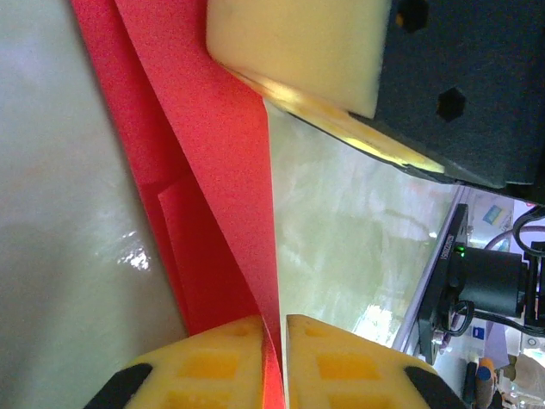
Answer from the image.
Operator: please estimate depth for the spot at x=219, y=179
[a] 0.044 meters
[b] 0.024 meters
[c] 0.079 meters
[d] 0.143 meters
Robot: c
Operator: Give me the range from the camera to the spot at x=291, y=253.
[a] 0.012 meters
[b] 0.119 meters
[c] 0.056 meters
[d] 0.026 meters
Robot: b
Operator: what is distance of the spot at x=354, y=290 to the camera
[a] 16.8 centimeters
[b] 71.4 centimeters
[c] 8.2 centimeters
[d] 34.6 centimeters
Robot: a
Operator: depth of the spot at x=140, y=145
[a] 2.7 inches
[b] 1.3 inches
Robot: a
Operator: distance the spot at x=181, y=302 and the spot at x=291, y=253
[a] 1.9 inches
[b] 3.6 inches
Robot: a
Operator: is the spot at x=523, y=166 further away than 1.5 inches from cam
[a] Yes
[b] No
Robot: a
